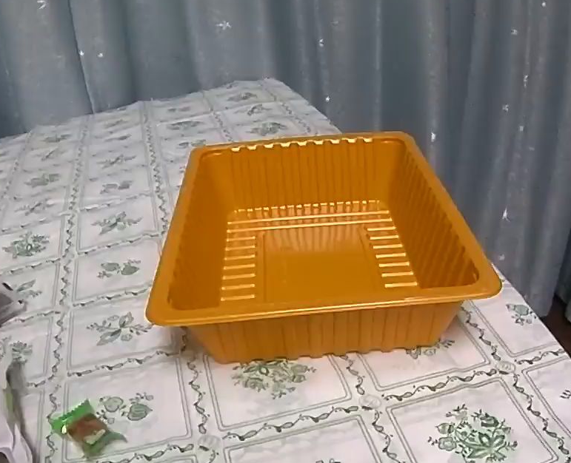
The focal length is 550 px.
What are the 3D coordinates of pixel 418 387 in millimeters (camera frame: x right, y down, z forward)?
(86, 96, 336)

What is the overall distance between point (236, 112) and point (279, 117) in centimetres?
7.6

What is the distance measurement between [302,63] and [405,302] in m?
0.850

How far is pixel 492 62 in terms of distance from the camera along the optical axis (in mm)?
1189

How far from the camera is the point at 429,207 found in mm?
430

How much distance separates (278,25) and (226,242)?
25.01 inches

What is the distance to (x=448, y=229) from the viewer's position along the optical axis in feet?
1.268

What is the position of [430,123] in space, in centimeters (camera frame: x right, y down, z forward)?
(29.4, -23.0, 109.7)

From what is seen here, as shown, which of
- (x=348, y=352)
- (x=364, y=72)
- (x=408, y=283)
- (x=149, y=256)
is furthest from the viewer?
(x=364, y=72)

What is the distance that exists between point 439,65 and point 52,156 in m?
0.727

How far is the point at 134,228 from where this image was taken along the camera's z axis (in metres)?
0.545

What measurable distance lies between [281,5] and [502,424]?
2.900 ft

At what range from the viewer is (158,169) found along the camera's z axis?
2.163 feet

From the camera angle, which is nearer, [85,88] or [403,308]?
[403,308]

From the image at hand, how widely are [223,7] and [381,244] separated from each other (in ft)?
2.079

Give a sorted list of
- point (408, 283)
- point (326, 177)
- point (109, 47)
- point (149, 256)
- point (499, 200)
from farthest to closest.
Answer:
1. point (499, 200)
2. point (109, 47)
3. point (326, 177)
4. point (149, 256)
5. point (408, 283)

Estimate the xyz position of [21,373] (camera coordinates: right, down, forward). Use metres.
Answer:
(-0.198, 0.100, 0.373)

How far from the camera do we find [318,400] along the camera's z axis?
1.089ft

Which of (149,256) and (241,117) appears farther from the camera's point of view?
(241,117)

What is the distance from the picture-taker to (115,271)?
48.2 centimetres

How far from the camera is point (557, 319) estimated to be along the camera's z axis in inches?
59.50

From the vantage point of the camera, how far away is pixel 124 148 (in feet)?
2.420

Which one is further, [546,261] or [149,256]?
[546,261]
